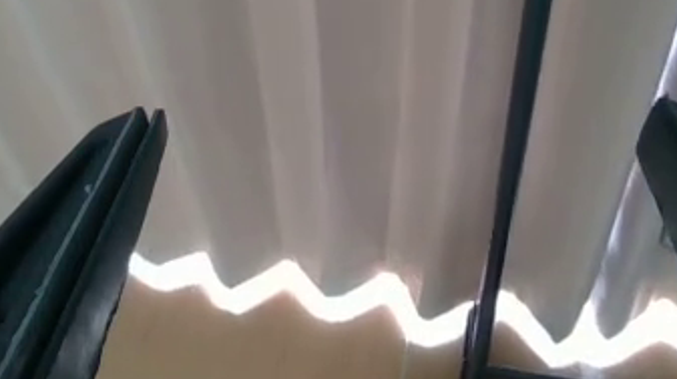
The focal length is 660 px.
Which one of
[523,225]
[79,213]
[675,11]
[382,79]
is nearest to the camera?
[79,213]

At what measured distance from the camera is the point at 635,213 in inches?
35.35

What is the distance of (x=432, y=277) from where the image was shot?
3.628 feet

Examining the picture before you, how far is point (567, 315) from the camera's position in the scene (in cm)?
109.2

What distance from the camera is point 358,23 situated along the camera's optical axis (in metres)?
0.79

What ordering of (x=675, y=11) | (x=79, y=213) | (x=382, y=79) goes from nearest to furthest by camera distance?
(x=79, y=213) → (x=675, y=11) → (x=382, y=79)

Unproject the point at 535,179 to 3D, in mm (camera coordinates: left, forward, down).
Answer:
(-287, 963, -16)

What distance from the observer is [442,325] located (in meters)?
1.19

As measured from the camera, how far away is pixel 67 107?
3.386 ft

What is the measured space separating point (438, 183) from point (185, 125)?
1.241 feet

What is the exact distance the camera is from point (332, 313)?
1.23 meters

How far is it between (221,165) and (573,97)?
0.54 metres

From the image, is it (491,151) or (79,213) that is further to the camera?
(491,151)

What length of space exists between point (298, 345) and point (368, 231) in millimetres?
259

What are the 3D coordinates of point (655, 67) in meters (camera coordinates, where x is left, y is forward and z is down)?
(-0.352, 0.719, -0.137)

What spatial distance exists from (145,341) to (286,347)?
0.862 ft

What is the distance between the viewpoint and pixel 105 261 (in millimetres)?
128

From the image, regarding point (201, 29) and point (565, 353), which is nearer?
point (201, 29)

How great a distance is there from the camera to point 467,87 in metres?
0.81

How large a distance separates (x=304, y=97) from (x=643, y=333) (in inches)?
27.87

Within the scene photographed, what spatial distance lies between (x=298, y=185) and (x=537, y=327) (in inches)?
19.18

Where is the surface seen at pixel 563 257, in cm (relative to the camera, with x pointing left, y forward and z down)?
(-34.4, 101.3, 10.4)
